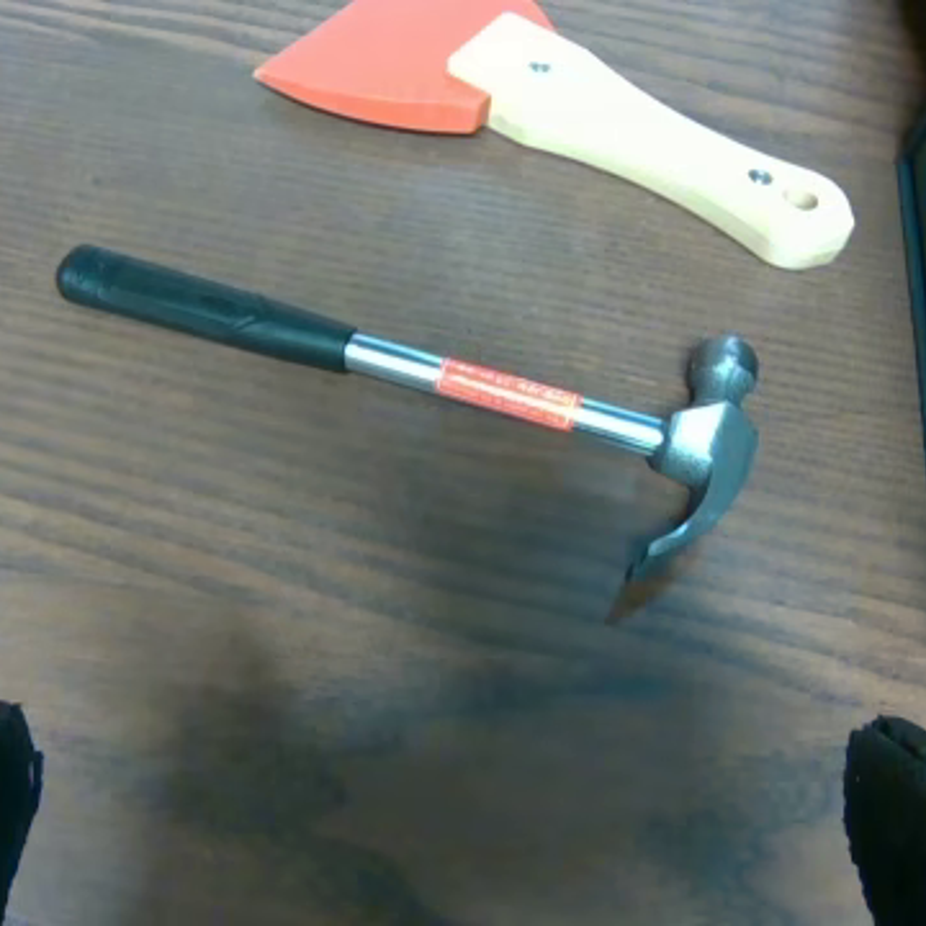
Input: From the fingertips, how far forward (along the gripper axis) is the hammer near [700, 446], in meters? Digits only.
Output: 0.107
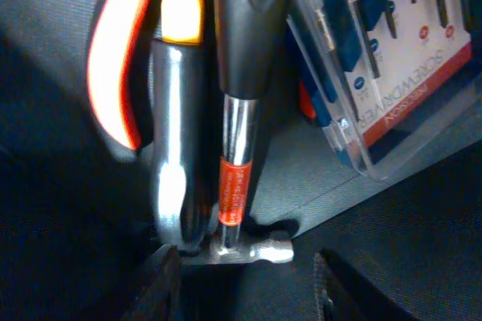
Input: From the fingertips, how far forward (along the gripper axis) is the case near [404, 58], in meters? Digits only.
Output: 0.033
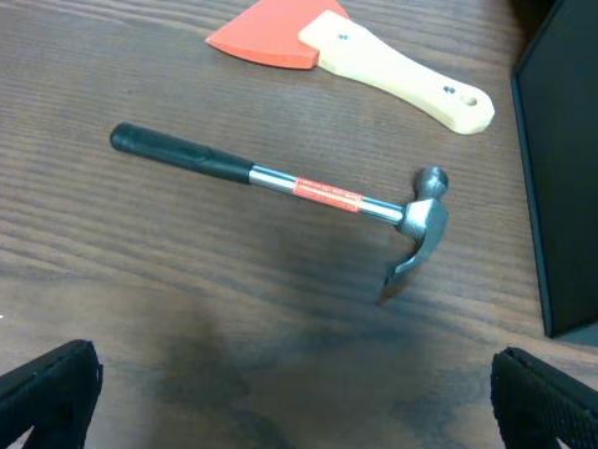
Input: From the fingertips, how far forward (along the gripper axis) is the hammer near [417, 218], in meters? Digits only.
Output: 0.107
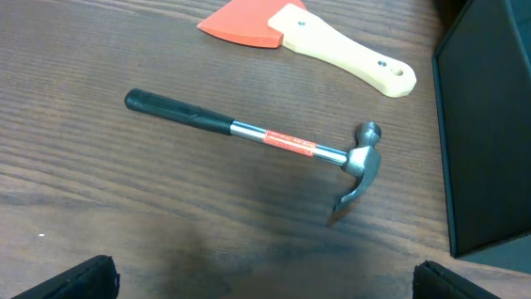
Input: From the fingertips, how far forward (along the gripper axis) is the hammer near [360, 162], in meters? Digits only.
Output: 0.107
